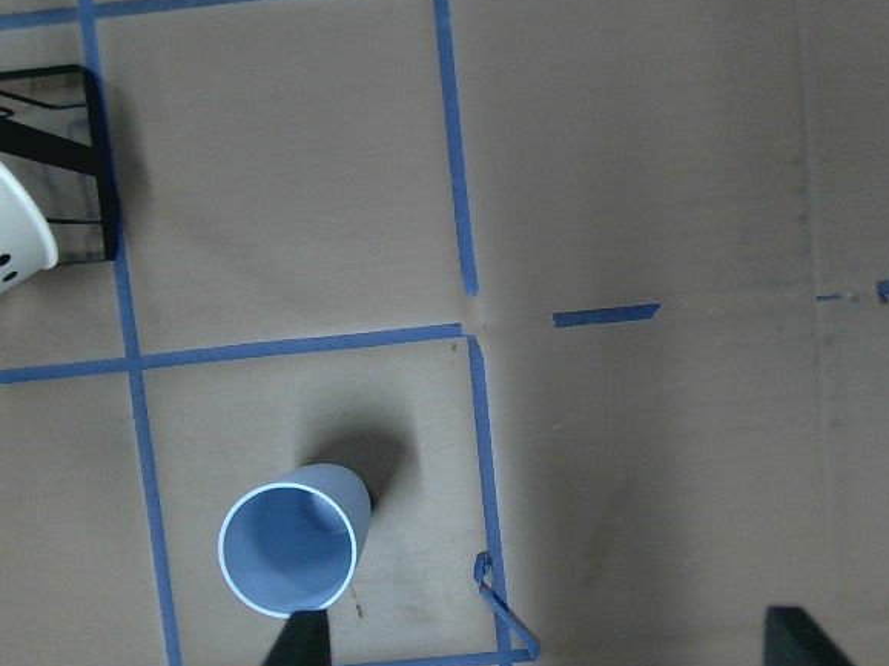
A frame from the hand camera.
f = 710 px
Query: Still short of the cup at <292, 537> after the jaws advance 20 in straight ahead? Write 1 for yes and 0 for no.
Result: 0
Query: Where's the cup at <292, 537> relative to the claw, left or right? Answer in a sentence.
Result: Aligning the TCP with the cup at <292, 537> requires a shift to the left.
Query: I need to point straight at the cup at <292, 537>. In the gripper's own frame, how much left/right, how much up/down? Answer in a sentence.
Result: To center the cup at <292, 537> on the tool axis, the gripper moves 5.9 in left and 3.8 in down.
